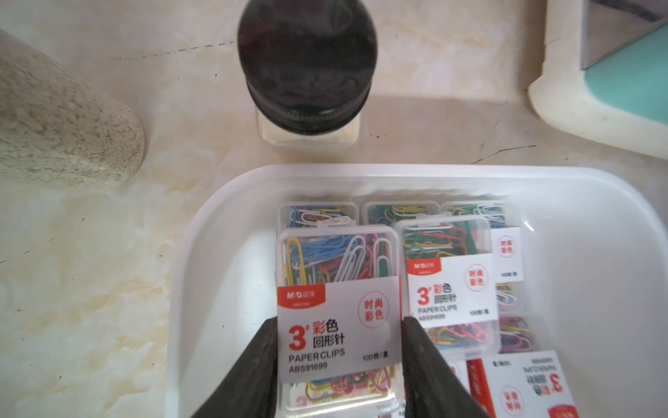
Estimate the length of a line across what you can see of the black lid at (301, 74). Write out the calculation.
True size ≈ 3.8 cm
Endpoints: (243, 74), (373, 74)
Apparent size = 373 − 243 = 130 px
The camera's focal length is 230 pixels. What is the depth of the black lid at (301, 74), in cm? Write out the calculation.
Distance from the camera = focal length × true size ÷ apparent size = 230 × 3.8 ÷ 130 = 6.7 cm
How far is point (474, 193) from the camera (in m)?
0.14
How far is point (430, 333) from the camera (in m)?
0.12
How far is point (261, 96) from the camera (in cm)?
6.9
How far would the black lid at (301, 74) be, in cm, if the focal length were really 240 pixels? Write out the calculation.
Distance from the camera = focal length × true size ÷ apparent size = 240 × 3.8 ÷ 130 = 7.0 cm
